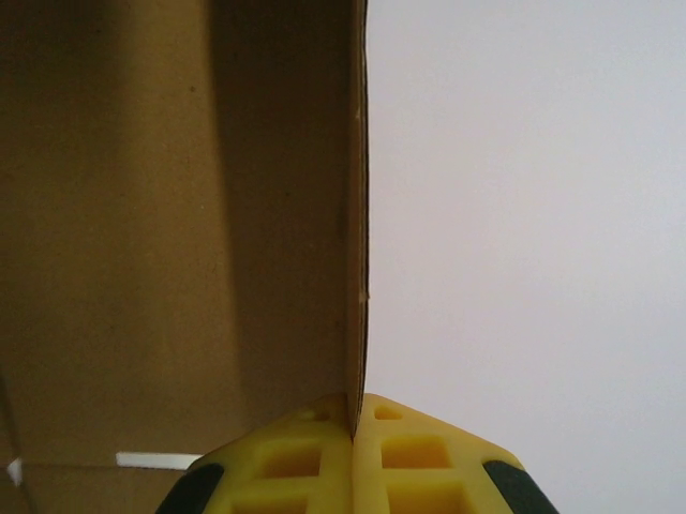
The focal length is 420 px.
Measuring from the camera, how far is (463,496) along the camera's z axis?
0.058 metres

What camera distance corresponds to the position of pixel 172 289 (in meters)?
0.118

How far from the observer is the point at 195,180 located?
11.2 cm

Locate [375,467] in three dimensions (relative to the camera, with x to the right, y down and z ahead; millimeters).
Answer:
(5, 32, 63)

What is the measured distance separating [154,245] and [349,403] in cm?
7.0

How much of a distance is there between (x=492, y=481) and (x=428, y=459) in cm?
1.5

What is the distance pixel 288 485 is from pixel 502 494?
0.096 feet

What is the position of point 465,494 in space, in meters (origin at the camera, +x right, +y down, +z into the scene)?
(0.017, 0.033, 0.057)

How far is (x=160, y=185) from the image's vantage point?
11.2 cm

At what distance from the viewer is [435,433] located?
72mm

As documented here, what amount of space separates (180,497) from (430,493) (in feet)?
0.114

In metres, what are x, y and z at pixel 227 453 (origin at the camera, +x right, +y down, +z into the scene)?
(-0.019, 0.032, 0.067)

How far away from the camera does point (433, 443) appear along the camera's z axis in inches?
2.80

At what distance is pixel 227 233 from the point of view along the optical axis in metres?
0.115

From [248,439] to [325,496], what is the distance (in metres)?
0.020

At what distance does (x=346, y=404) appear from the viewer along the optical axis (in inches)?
3.33

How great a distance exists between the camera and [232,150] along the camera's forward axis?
0.362ft
